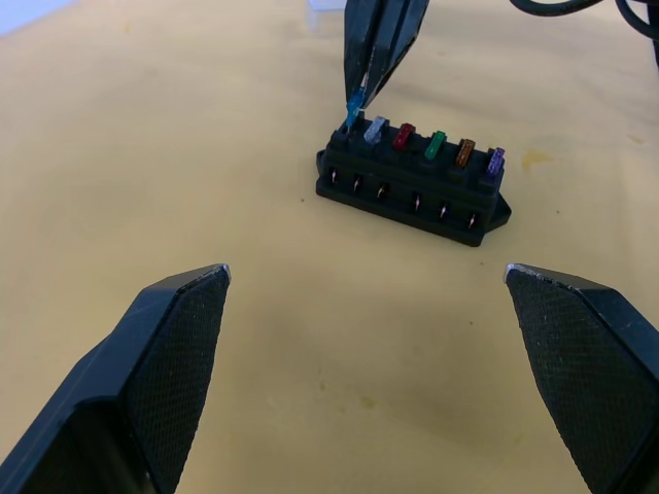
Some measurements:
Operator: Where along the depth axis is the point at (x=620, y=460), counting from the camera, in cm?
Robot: 6.4
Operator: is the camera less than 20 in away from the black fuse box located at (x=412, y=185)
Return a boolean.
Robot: True
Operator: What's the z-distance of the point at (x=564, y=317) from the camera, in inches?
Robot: 3.1
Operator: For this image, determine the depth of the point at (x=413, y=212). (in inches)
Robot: 8.6
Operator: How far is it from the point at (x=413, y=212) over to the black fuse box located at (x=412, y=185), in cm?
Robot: 1.5
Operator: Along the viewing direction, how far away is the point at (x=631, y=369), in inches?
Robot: 2.4
